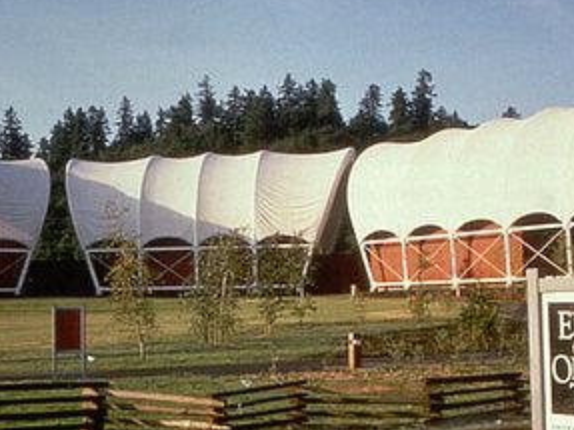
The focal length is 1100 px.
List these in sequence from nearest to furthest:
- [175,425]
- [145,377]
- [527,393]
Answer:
[175,425]
[527,393]
[145,377]

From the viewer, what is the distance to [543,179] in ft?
146

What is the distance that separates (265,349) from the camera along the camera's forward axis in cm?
2892

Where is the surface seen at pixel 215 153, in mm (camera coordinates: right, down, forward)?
(-3508, -3016, 53606)

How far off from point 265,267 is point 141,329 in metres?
4.12

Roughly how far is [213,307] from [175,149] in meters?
23.6

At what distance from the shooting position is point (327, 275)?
47.8 m

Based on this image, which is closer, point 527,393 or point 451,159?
point 527,393

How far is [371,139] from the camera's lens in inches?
2207

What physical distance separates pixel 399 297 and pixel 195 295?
13436 mm

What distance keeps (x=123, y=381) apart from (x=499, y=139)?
2894cm

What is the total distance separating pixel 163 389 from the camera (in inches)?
846

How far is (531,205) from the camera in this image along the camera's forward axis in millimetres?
44172

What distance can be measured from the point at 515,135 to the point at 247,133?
11.5m

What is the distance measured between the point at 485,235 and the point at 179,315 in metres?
14.0

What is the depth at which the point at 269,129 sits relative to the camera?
48.2 meters

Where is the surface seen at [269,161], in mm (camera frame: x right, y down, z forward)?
(-884, -2624, 53686)

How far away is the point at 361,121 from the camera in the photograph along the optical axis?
5470cm

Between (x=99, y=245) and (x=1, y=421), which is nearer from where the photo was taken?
(x=1, y=421)

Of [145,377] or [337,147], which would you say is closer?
[145,377]

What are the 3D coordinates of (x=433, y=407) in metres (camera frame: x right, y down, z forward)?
(2.37, 3.12, 18.00)

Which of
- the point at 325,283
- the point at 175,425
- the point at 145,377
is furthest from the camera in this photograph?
the point at 325,283

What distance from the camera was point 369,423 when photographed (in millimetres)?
18058
